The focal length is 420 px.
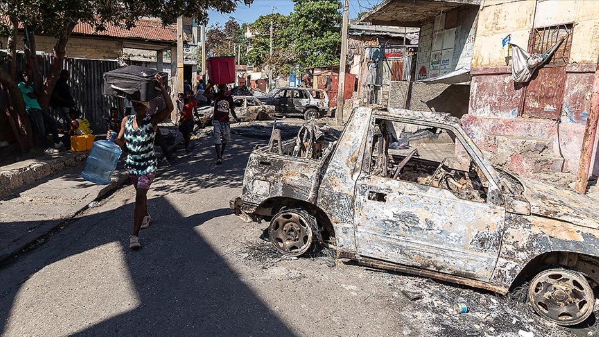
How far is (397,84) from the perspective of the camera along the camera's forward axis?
15.7 meters

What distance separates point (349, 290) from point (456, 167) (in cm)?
570

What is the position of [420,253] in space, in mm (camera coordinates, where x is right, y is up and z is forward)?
(1110, -780, 3811)

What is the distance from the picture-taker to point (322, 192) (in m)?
4.16

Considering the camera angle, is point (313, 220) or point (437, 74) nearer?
point (313, 220)

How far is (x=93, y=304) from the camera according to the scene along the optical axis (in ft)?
11.8

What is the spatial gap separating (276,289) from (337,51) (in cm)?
3226

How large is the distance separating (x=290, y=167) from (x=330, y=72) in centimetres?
2634

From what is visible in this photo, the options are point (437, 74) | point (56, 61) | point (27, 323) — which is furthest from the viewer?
point (437, 74)

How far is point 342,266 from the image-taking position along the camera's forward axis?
4.37 m

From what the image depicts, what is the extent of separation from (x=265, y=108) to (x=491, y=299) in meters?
16.2

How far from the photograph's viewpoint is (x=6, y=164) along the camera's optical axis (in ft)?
25.4

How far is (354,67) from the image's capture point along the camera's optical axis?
29.6 meters

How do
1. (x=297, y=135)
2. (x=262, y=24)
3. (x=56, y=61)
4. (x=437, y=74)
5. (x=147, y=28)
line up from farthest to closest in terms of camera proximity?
(x=262, y=24) > (x=147, y=28) > (x=437, y=74) > (x=56, y=61) > (x=297, y=135)

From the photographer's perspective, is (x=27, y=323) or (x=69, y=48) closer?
(x=27, y=323)

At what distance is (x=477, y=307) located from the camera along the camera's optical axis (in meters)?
3.75

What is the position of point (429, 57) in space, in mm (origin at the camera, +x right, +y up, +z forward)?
(4824, 4122, 15531)

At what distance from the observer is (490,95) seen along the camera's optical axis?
415 inches

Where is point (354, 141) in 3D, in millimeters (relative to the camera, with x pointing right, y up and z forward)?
(545, 263, 4098)

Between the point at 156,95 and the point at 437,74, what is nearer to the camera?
the point at 156,95

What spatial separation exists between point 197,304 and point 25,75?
7.34 meters

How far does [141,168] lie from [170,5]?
5.51 meters

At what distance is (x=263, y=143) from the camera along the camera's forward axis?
13047 millimetres
